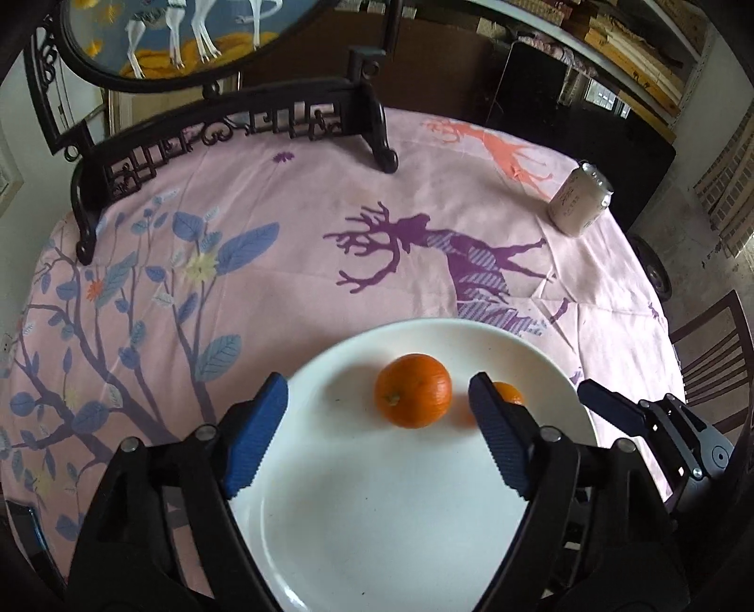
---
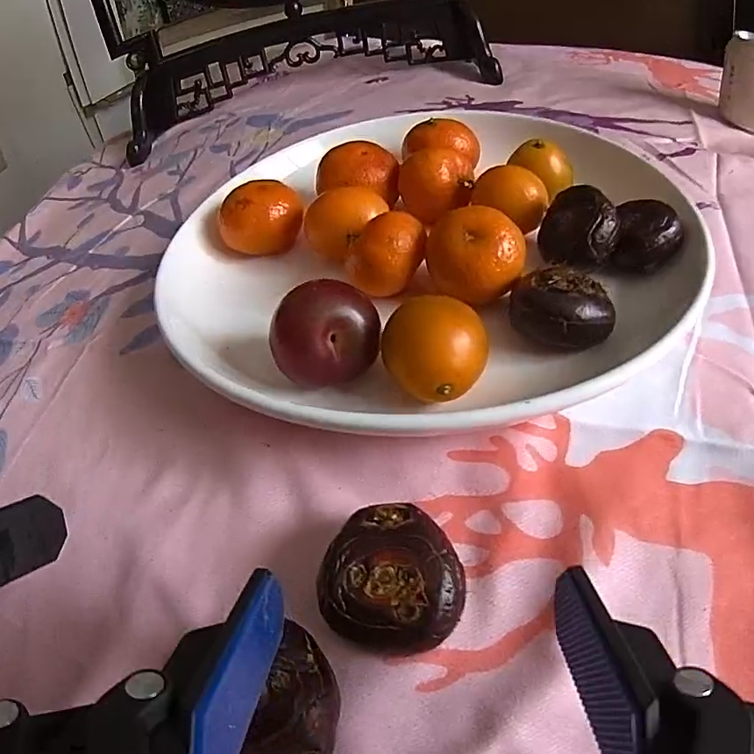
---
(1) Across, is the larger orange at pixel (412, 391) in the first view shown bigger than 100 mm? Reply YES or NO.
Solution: NO
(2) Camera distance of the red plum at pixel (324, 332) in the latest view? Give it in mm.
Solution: Estimated at 178 mm.
